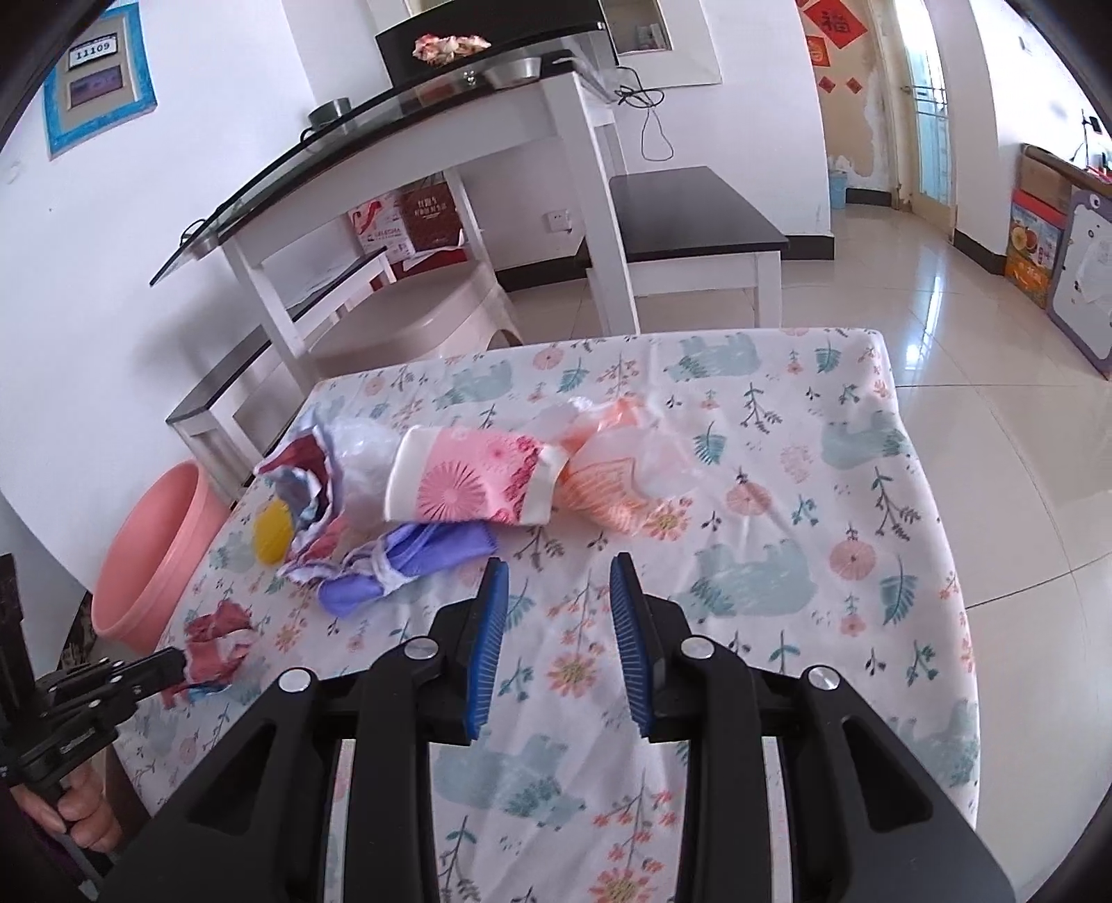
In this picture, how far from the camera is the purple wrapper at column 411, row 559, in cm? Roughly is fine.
20 cm, roughly.

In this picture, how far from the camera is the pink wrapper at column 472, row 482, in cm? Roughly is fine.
20 cm, roughly.

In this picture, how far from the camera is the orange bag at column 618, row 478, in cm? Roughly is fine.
18 cm, roughly.

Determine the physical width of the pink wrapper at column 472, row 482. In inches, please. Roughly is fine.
Maybe 2 in.

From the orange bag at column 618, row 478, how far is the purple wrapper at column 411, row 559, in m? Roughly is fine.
About 0.11 m.

